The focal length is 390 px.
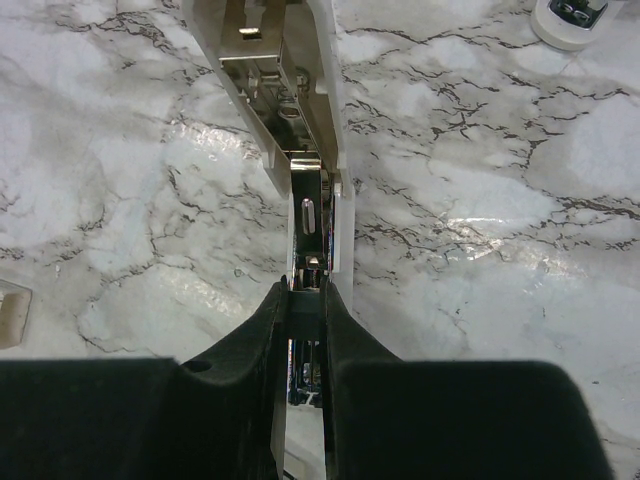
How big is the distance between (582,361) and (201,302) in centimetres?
17.5

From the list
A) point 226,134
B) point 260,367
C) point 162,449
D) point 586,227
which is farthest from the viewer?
point 226,134

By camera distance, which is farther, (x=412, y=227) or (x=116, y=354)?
(x=116, y=354)

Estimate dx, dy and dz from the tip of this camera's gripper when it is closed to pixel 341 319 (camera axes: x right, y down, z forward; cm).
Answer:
(1.1, 0.1, -4.3)

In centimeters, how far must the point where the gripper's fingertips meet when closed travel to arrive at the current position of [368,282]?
4.2

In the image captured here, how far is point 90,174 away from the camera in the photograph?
0.662 ft

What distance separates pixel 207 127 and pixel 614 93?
18.2 centimetres

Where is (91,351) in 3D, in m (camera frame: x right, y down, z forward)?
(-0.121, 0.057, 0.203)

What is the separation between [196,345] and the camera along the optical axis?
19.4 centimetres

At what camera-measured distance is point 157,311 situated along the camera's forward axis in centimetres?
19.7

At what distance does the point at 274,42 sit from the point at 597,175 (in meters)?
0.15

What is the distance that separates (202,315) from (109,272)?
55 mm

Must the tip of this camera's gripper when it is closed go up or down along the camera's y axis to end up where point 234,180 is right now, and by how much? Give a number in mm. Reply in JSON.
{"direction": "up", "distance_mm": 49}

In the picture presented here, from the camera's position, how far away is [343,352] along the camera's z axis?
8.4cm

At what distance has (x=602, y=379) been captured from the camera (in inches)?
6.53

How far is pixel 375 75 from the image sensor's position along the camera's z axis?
17.9 cm

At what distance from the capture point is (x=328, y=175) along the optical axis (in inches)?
5.38

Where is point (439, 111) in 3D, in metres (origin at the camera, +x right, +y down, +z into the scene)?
(0.052, -0.058, 0.175)

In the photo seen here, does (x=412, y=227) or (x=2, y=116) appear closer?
(x=412, y=227)

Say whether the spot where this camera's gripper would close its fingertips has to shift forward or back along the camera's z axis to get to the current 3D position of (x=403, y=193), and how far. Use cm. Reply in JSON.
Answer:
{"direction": "forward", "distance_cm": 2.9}

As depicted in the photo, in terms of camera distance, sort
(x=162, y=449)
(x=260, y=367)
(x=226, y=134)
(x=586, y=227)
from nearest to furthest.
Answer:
(x=162, y=449)
(x=260, y=367)
(x=586, y=227)
(x=226, y=134)

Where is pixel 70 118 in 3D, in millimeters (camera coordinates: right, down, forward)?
(-132, -65, 203)

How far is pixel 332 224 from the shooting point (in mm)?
149

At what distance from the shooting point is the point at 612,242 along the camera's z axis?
0.17m

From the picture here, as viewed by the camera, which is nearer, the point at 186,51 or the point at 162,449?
the point at 162,449

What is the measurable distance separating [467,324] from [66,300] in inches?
7.95

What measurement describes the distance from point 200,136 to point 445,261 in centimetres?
13.1
